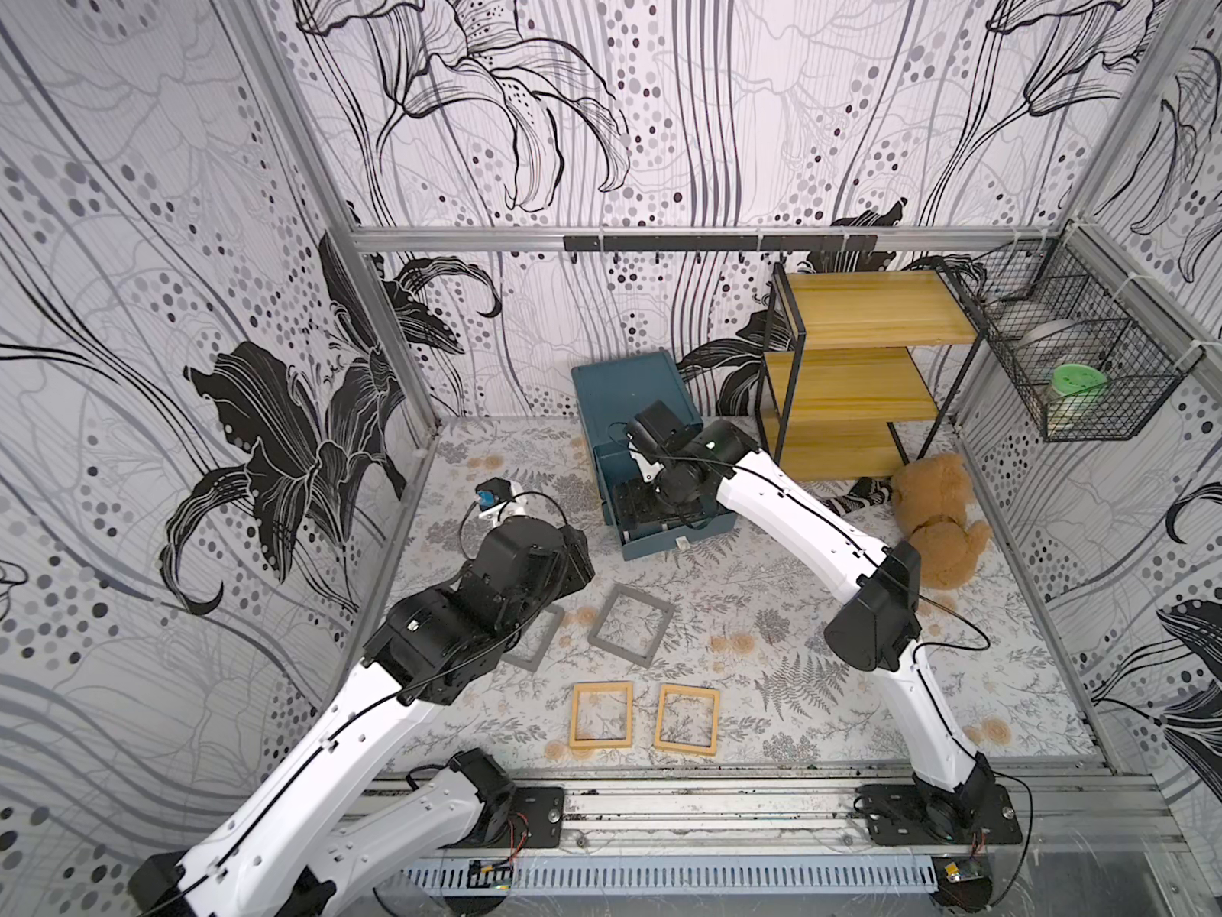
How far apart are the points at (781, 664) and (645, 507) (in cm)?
35.5
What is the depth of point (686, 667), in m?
0.886
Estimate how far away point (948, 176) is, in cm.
88.5
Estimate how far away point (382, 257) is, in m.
0.972
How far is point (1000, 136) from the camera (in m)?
0.841
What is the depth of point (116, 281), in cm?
55.6
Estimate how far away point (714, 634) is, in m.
0.917
